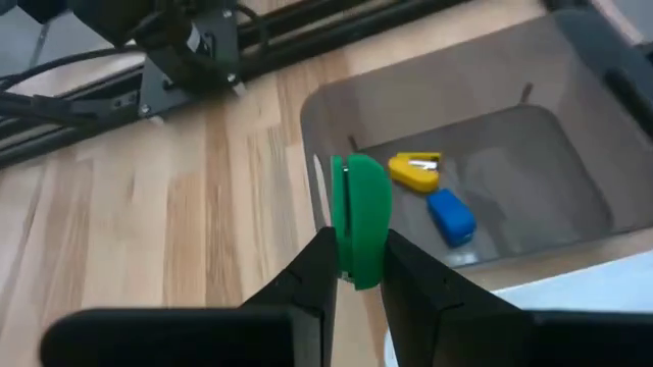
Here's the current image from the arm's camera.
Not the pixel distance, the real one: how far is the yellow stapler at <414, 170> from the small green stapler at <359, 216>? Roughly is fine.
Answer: Around 17 centimetres
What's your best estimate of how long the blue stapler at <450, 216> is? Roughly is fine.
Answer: Around 4 centimetres
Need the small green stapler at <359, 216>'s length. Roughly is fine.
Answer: Around 4 centimetres
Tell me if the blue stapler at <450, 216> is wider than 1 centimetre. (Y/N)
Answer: Y
